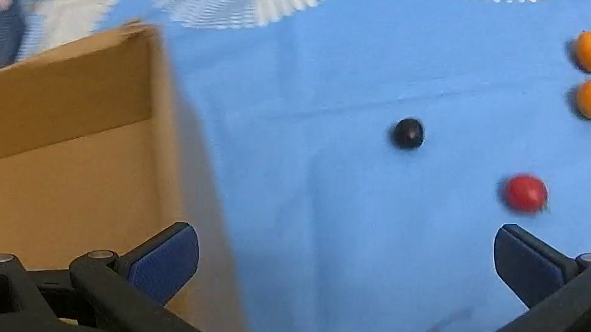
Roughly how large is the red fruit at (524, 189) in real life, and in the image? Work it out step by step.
Physical size: about 3.2 cm
Opposite edges: (521, 214), (526, 173)
Apparent size = sqrt((526 - 521)^2 + (214 - 173)^2) = 41 px
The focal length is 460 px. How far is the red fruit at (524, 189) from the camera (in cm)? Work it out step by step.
Distance = focal length * physical size / apparent size = 460 * 3.2 / 41 = 35.9 cm
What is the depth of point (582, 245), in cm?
32.0
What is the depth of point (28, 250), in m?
0.295
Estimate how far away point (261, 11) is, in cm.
46.6
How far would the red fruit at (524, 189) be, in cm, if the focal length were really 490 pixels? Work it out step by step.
Distance = focal length * physical size / apparent size = 490 * 3.2 / 41 = 38.2 cm
